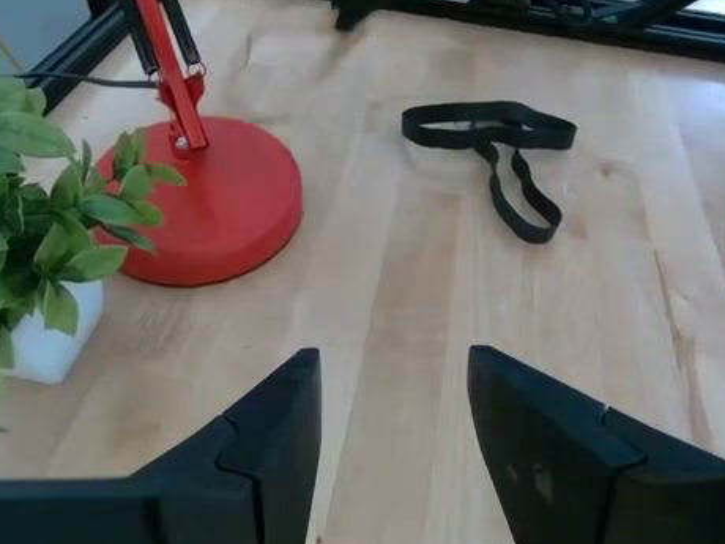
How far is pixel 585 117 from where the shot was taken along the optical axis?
46.6cm

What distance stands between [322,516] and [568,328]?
186mm

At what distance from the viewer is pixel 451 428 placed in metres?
0.28

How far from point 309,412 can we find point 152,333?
0.791ft

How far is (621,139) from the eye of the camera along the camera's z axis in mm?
449

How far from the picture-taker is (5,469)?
0.24 m

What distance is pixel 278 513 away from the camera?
0.07 m

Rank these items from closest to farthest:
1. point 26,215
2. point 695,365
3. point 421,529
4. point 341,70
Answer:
point 26,215 < point 421,529 < point 695,365 < point 341,70

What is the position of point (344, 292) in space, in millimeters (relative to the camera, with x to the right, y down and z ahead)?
(-12, 13, 325)

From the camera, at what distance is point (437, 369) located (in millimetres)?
297

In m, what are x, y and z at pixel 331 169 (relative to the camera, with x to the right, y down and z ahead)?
(-0.024, -0.079, 0.396)

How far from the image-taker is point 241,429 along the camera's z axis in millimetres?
69

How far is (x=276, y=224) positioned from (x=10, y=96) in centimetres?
17.4

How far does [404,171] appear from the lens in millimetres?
401

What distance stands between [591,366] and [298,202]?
8.40 inches

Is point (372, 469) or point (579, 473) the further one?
point (372, 469)

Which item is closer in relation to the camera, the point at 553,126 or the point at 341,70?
the point at 553,126

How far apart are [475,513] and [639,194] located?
28.7cm

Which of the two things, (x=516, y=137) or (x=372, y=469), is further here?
(x=516, y=137)

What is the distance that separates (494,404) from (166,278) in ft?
0.87

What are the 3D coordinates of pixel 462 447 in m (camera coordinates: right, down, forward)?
(0.052, 0.092, 0.270)

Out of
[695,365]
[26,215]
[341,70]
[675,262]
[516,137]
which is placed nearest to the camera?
[26,215]

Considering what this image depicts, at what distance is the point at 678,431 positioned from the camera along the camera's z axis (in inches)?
11.23
